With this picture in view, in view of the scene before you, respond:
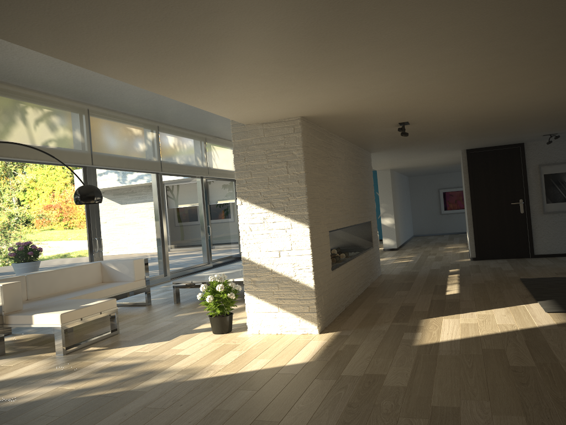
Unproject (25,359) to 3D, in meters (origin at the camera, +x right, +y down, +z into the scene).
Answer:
(-2.29, 1.36, 4.36)

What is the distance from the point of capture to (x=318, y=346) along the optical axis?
3.97 meters

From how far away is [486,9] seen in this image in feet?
7.41

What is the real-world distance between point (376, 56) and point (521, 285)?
4.27m

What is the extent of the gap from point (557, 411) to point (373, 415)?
904 mm

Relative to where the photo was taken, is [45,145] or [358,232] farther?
[358,232]

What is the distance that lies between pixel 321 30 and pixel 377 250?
577cm

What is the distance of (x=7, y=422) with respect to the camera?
2.91 m

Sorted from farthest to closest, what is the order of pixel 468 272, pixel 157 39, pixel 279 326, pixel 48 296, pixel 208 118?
pixel 208 118 → pixel 468 272 → pixel 48 296 → pixel 279 326 → pixel 157 39

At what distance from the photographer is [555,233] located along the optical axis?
8.16 metres

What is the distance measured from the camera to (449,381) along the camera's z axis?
298 centimetres

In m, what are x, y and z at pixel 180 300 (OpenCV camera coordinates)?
(-1.45, 1.33, 6.95)

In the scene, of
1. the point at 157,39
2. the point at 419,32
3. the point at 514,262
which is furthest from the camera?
the point at 514,262

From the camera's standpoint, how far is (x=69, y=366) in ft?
13.1

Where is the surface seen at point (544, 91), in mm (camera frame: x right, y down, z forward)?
(2247, -983, 4208)

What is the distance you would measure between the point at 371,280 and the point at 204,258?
5001mm

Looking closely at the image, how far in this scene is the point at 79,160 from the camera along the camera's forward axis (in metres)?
7.35

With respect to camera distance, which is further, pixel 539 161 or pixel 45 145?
pixel 539 161

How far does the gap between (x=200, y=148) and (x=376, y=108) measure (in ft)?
23.2

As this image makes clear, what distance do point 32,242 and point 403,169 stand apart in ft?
28.5

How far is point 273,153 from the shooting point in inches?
177

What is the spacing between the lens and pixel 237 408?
9.29 ft

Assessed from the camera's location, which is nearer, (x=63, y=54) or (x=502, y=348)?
(x=63, y=54)
